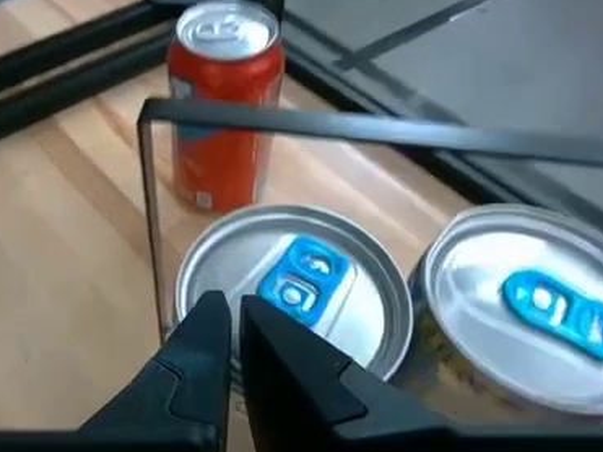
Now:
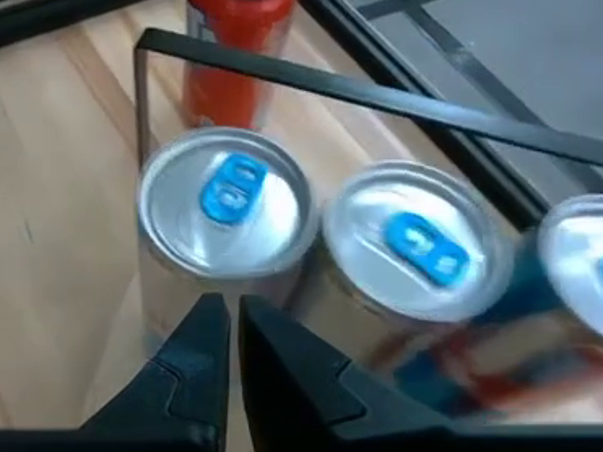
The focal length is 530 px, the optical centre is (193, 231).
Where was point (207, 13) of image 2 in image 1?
[193, 83]
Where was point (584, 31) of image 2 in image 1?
[526, 64]
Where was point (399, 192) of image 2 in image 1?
[501, 246]
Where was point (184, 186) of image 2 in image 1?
[237, 281]
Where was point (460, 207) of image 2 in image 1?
[587, 256]
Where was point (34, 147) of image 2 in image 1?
[20, 252]
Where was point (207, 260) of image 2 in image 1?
hidden
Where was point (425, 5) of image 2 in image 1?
[374, 60]
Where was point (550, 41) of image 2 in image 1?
[497, 77]
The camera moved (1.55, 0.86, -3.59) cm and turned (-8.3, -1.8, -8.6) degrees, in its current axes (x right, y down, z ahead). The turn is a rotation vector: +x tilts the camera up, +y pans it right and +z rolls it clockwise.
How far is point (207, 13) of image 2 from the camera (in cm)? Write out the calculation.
Match in image 1: (193, 83)
Lens distortion: small
Corrected for the turn = (193, 83) rotated by (8.3, 1.8, 8.6) degrees = (239, -1)
Shift in x = 239 - 207 = 32 px
Pixels from centre = 239 - 193 = 46 px
Depth = (focal length × move right - pixels from centre × move ahead) / shift = (530 × 1.55 - 46 × (-3.59)) / 32 = (821.5 - (-165.14)) / 32 = 986.64 / 32 = 30.8 cm
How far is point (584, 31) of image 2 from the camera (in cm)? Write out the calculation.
Match in image 1: (526, 64)
Lens distortion: small
Corrected for the turn = (526, 64) rotated by (8.3, 1.8, 8.6) degrees = (597, 29)
Shift in x = 597 - 584 = 13 px
Pixels from centre = 597 - 193 = 404 px
Depth = (focal length × move right - pixels from centre × move ahead) / shift = (530 × 1.55 - 404 × (-3.59)) / 13 = (821.5 - (-1450.36)) / 13 = 2271.86 / 13 = 174.8 cm
